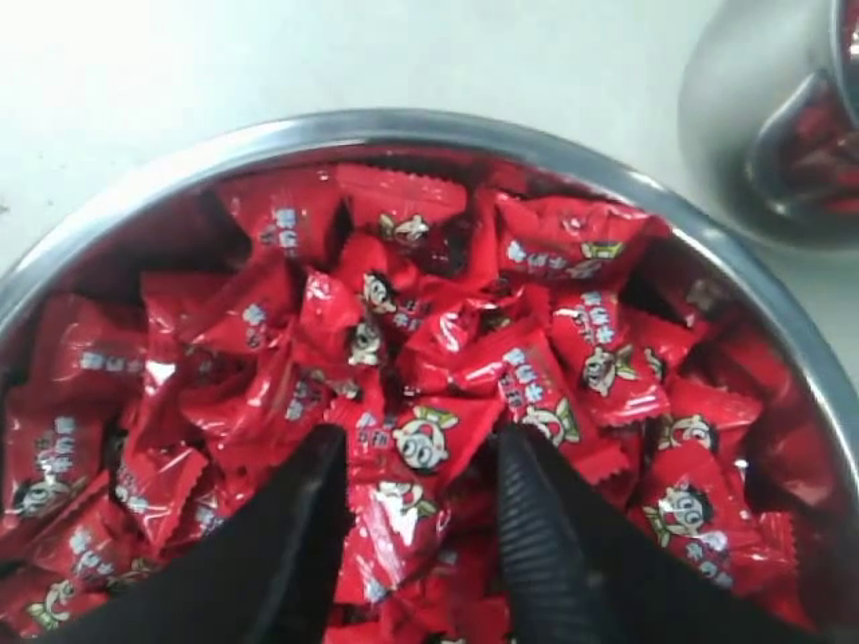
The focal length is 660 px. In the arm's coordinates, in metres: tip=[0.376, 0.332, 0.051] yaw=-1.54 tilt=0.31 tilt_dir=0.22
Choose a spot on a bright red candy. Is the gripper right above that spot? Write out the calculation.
Bright red candy: pixel (285, 208)
Spot straight below the gripper: (429, 430)
Offset right in the picture ≈ -0.037 m
Offset up in the picture ≈ 0.049 m
Picture right, in the arm's axes = (cos(yaw), sin(yaw)) = (cos(-1.54), sin(-1.54)) = (0.031, -1.000)
Picture up, in the arm's axes = (-sin(yaw), cos(yaw)) = (1.000, 0.031)
Move = offset right · picture right + offset up · picture up = -0.037 · (0.031, -1.000) + 0.049 · (1.000, 0.031) = (0.048, 0.039) m
New position = tip + move = (0.376, 0.332) + (0.048, 0.039) = (0.424, 0.371) m
Length of the move = √(0.048² + 0.039²) = 0.062 m
Lined up (within 0.02 m)? 0.062 ≥ 0.02, so no
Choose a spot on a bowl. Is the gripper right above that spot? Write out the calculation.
Bowl: pixel (159, 220)
Spot straight below the gripper: (429, 430)
Offset right in the picture ≈ -0.065 m
Offset up in the picture ≈ 0.045 m
Picture right, in the arm's axes = (cos(yaw), sin(yaw)) = (cos(-1.54), sin(-1.54)) = (0.031, -1.000)
Picture up, in the arm's axes = (-sin(yaw), cos(yaw)) = (1.000, 0.031)
Move = offset right · picture right + offset up · picture up = -0.065 · (0.031, -1.000) + 0.045 · (1.000, 0.031) = (0.043, 0.066) m
New position = tip + move = (0.376, 0.332) + (0.043, 0.066) = (0.419, 0.398) m
Length of the move = √(0.043² + 0.066²) = 0.079 m
Lined up (within 0.02 m)? 0.079 ≥ 0.02, so no
